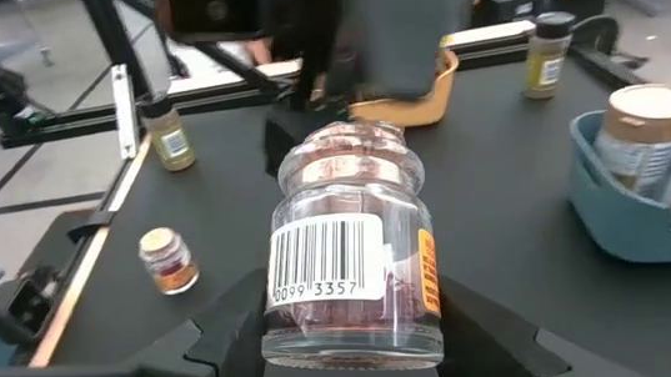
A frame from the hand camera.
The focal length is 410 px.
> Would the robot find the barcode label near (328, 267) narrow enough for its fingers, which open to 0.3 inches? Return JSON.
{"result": false}
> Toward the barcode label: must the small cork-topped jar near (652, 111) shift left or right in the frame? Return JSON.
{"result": "left"}
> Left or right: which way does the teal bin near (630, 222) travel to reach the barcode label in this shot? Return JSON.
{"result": "left"}
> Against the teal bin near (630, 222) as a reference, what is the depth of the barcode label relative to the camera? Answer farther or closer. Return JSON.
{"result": "closer"}
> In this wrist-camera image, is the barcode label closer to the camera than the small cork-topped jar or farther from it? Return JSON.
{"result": "closer"}
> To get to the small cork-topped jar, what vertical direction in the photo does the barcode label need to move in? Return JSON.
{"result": "up"}
